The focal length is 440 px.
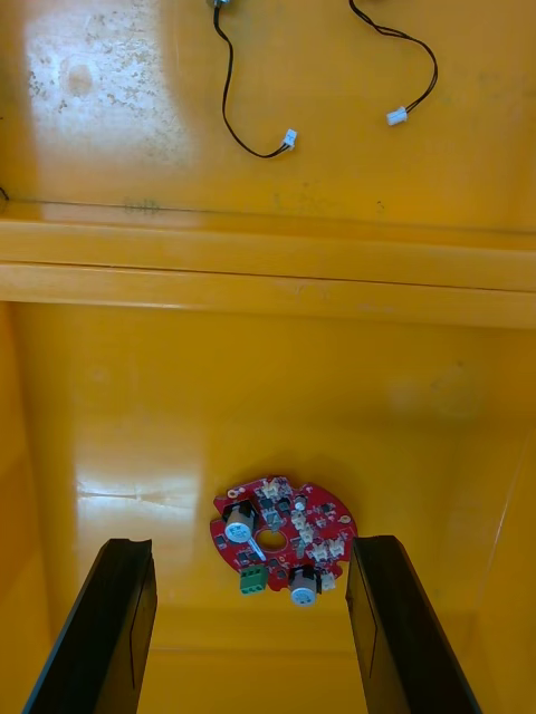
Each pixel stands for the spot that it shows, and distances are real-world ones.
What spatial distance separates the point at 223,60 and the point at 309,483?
225 millimetres

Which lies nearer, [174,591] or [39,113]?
[39,113]

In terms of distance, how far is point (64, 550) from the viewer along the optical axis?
288 millimetres

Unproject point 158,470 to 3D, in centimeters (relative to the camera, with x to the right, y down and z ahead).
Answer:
(-6.1, 7.6, 26.9)

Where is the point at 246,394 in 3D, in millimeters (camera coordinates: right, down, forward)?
(-6, 28, 253)

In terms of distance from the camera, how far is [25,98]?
20.2 cm

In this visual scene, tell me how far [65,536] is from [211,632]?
0.415 feet

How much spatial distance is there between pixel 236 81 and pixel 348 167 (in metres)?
0.07

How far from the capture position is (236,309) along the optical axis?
171 millimetres

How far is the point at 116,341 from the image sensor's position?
242 millimetres

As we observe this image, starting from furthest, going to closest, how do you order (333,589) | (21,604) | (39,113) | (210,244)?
(333,589) → (21,604) → (39,113) → (210,244)

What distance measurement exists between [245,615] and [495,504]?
0.613 feet

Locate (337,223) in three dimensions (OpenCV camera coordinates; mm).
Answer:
(41, -62, 222)

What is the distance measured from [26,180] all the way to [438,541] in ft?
1.07

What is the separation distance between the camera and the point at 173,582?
0.30m

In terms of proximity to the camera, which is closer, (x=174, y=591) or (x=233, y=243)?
(x=233, y=243)

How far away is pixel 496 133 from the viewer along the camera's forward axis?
210 mm

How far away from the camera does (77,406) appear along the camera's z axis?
0.25m

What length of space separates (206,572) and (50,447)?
13.2 centimetres

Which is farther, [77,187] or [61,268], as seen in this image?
[77,187]

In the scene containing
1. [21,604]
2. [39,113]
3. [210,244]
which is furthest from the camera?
[21,604]

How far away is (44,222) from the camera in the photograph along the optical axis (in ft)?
0.52

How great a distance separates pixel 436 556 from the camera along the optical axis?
11.57 inches
